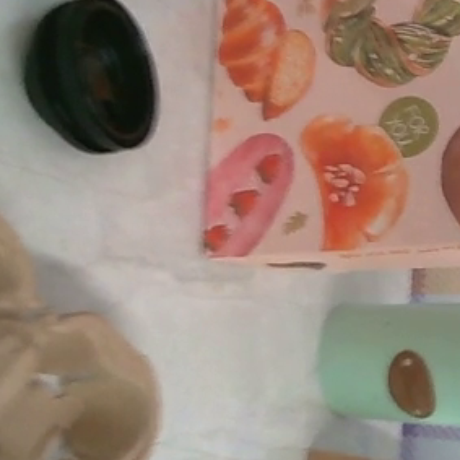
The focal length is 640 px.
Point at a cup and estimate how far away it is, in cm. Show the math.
Location: (397, 363)
Edge pixels: (412, 304), (414, 421)
Size in pixels = sqrt((414 - 412)**2 + (421 - 304)**2) = 117 px
True size ~ 9.7 cm
Distance from the camera = focal length * true size / size in pixels = 640 * 9.7 / 117 = 53.1 cm
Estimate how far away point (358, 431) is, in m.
0.622
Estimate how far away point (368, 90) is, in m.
0.414
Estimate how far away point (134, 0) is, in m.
0.432
